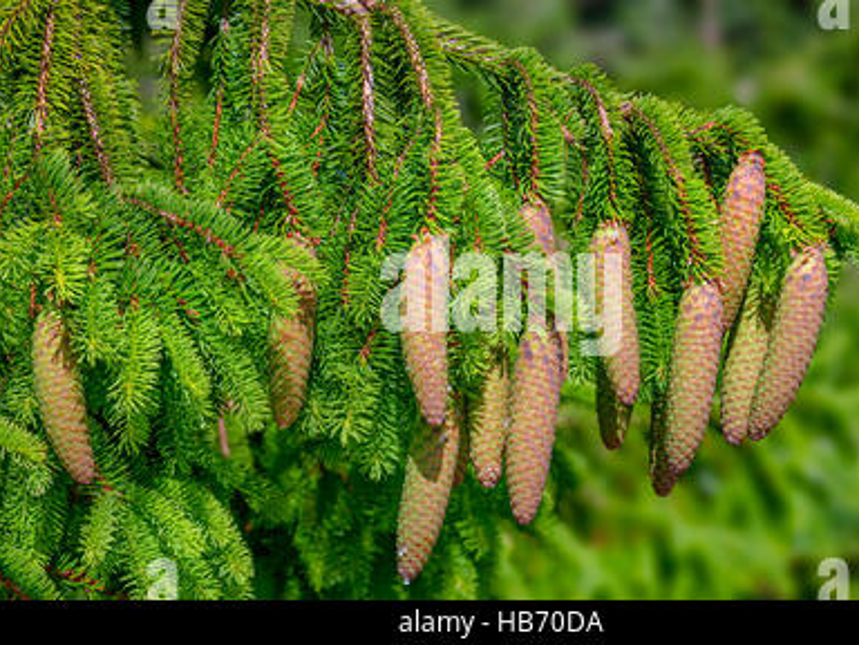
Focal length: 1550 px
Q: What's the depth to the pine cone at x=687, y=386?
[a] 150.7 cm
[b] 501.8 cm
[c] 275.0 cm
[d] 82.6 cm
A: d
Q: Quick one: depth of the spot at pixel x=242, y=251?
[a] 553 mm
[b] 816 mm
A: b
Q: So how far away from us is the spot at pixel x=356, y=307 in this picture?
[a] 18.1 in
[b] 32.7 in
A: b
